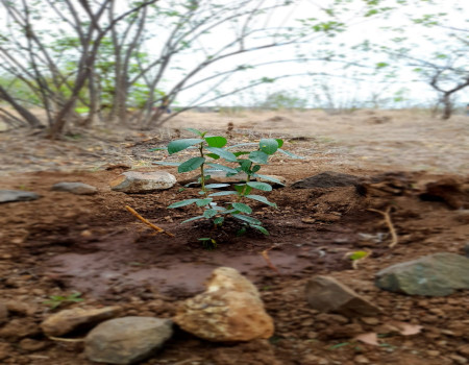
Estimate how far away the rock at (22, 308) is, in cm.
139.3
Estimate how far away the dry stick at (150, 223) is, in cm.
199.1
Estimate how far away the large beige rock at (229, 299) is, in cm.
121.9
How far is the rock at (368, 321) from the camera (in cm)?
125.3
